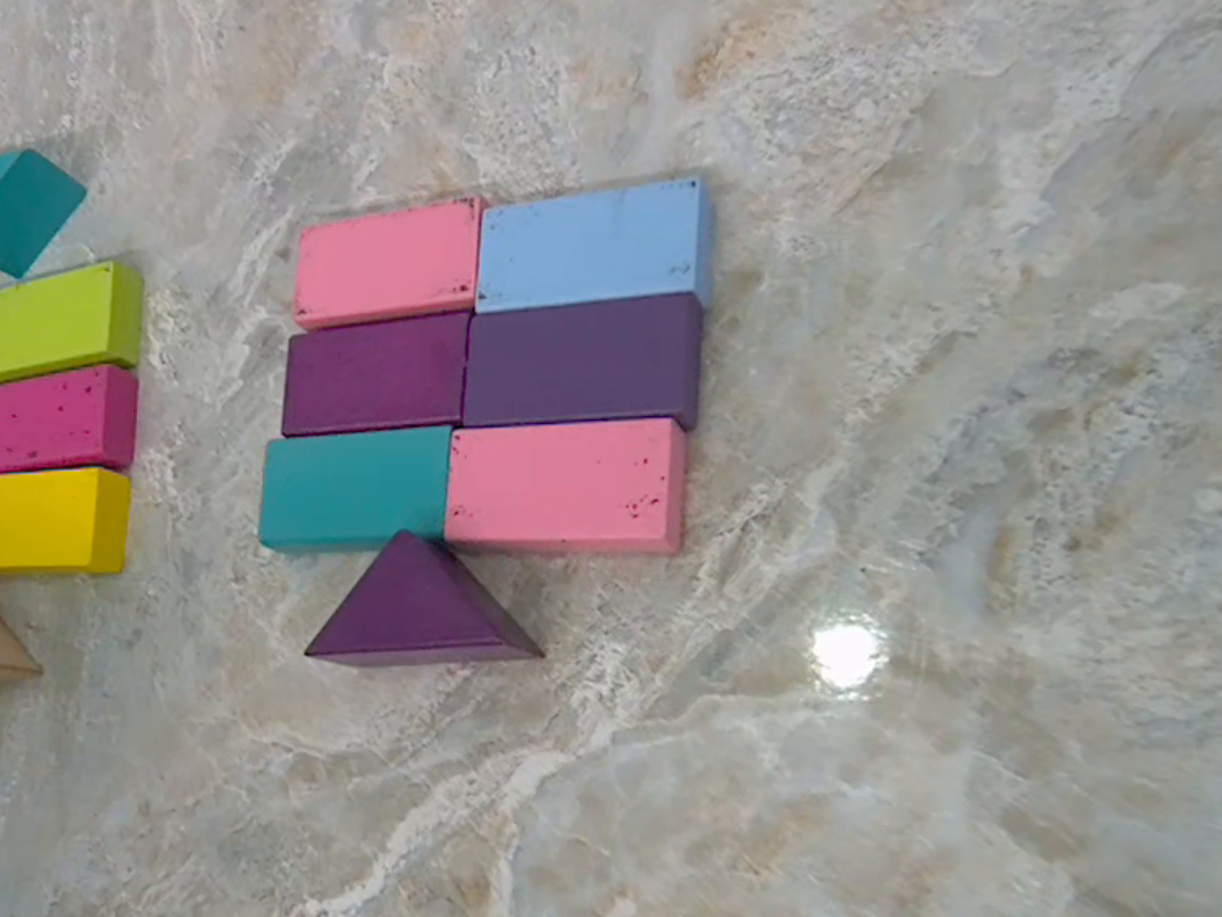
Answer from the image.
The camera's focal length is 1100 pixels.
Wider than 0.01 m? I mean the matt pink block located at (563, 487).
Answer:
yes
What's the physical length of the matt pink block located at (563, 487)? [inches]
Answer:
2.5 in
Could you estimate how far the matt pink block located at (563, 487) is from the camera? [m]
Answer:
0.282 m
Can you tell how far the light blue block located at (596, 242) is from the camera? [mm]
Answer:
289 mm
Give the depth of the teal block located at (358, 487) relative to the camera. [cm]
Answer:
30.9 cm
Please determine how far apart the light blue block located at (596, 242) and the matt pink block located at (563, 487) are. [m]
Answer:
0.062 m
